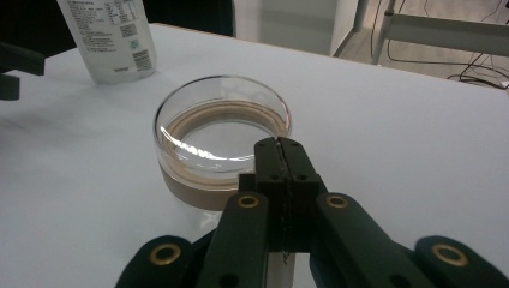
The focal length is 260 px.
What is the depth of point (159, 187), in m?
0.245
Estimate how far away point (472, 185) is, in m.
0.237
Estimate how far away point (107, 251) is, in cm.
20.0
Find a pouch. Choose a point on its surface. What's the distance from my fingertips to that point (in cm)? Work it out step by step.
Where the fingertips would meet: at (274, 159), depth ~ 11.2 cm
Pouch: at (111, 39), depth ~ 35.2 cm
Ahead = object depth - fingertip depth = 35.2 - 11.2 = 24.0 cm
Right of the fingertips ~ -20.3 cm
Down from the fingertips ~ -14.9 cm
Straight-line distance = sqrt(ahead**2 + right**2 + down**2) = sqrt(24.0**2 + (-20.3)**2 + (-14.9)**2) = 34.8 cm
